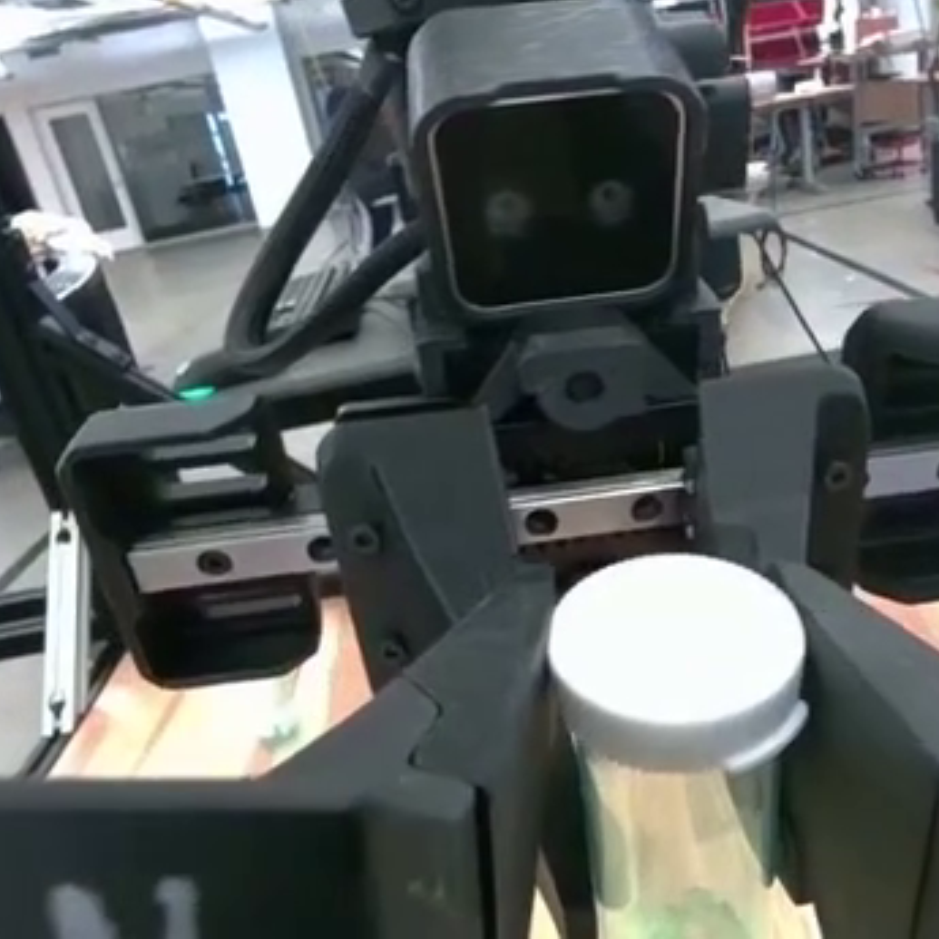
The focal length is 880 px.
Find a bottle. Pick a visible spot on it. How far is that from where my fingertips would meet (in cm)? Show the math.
Where the fingertips would meet: pixel (653, 603), depth ≈ 10.9 cm
Bottle: pixel (673, 627), depth ≈ 8.9 cm
Ahead = object depth − fingertip depth = 8.9 − 10.9 = -2.0 cm
Right of the fingertips ≈ 0.0 cm
Down from the fingertips ≈ -0.1 cm
Distance = √(ahead² + right² + down²) = √((-2.0)² + 0.0² + (-0.1)²) = 2.0 cm
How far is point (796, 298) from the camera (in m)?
3.88
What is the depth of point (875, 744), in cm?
7.3
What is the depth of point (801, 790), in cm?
8.9
